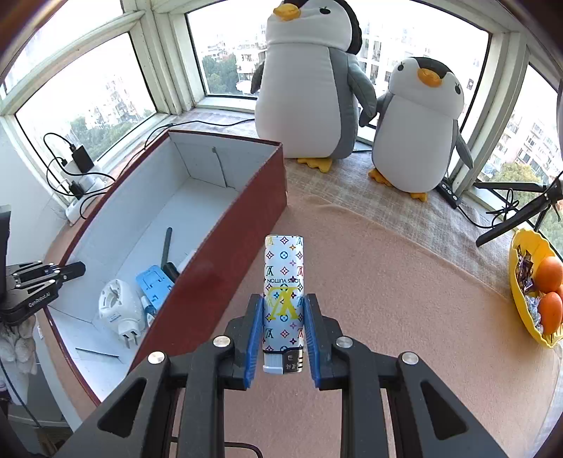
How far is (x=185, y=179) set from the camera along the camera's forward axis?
0.337 metres

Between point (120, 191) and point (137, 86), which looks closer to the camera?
point (120, 191)

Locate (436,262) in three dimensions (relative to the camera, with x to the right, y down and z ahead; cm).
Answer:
(20.7, 2.5, 23.9)

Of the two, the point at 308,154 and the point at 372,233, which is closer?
the point at 372,233

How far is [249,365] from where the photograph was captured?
2.73 inches

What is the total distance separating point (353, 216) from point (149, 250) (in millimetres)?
296

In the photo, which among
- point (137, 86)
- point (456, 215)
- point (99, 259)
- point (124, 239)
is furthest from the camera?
point (137, 86)

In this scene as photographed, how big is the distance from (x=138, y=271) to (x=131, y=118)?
0.485 m

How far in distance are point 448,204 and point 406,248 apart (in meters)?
0.150

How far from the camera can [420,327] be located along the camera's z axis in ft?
0.665

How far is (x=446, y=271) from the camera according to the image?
0.761 ft

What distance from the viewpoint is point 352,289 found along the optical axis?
0.768 ft

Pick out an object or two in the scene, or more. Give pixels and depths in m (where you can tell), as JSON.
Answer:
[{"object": "yellow bowl", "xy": [522, 304]}, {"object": "white patterned lighter", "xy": [283, 289], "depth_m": 0.119}, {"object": "tripod leg", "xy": [517, 218]}, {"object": "box", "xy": [225, 254], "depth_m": 0.190}]

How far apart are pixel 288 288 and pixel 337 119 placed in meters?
0.261

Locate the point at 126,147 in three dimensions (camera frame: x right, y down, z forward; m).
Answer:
(-0.424, -0.262, 0.432)

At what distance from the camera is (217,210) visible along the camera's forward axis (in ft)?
0.987

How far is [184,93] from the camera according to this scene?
0.456m

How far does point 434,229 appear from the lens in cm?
26.9
